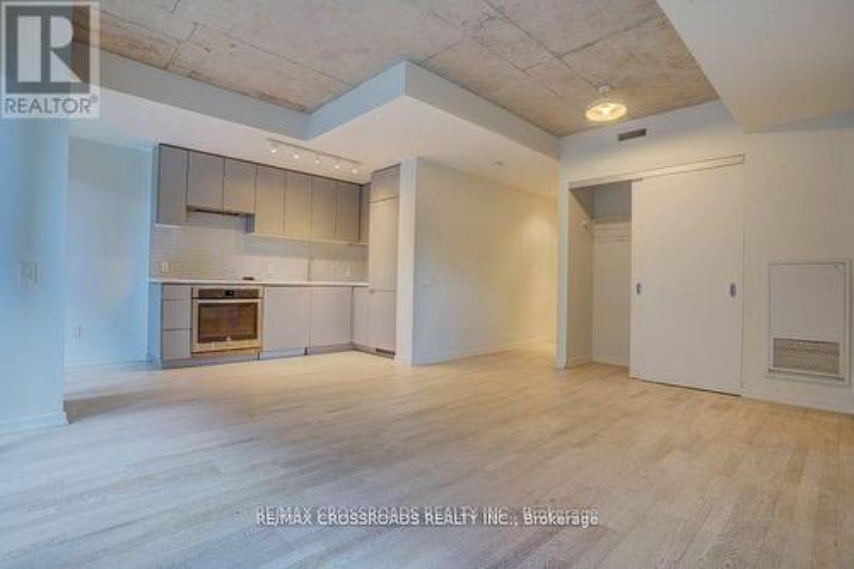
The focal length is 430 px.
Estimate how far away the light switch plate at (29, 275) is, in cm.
280.3
